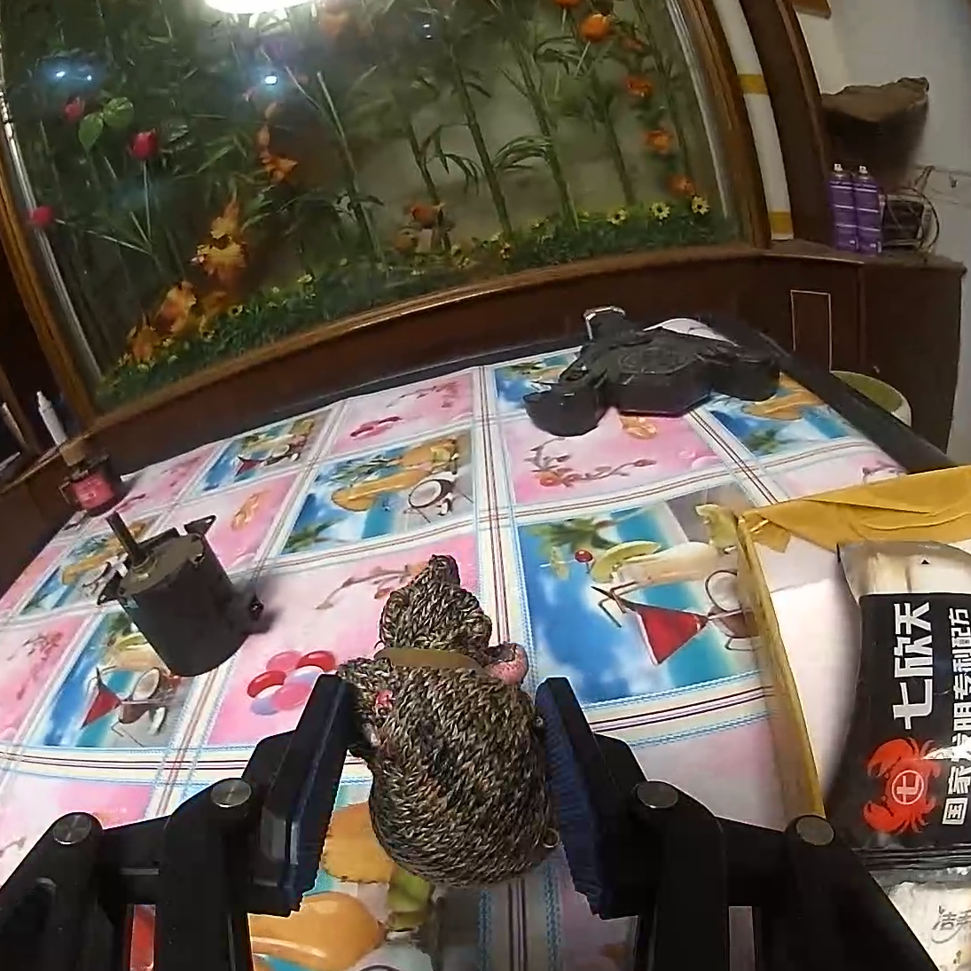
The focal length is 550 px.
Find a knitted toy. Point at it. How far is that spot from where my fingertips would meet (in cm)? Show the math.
Where the fingertips would meet: at (444, 712), depth ≈ 12.9 cm
Knitted toy: at (449, 736), depth ≈ 9.9 cm
Forward = object depth − fingertip depth = 9.9 − 12.9 = -3.0 cm
Right of the fingertips ≈ 0.1 cm
Down from the fingertips ≈ -0.4 cm
Total distance = √(forward² + right² + down²) = √((-3.0)² + 0.1² + (-0.4)²) = 3.0 cm
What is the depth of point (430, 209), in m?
1.046
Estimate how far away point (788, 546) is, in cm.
18.2
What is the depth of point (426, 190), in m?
1.021
